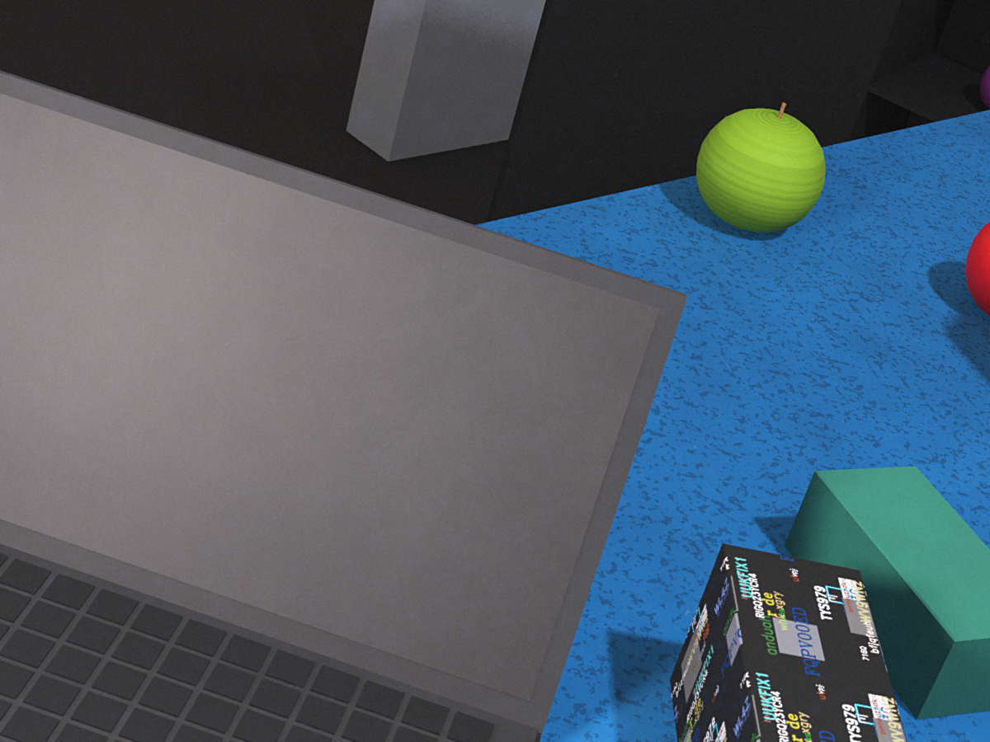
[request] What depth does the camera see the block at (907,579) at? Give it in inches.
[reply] 32.4
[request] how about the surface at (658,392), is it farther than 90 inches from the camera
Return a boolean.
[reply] false
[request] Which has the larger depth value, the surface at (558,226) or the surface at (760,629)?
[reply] surface at (558,226)
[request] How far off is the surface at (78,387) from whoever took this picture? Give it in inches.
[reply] 29.4
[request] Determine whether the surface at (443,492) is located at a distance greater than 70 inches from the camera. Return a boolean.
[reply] false
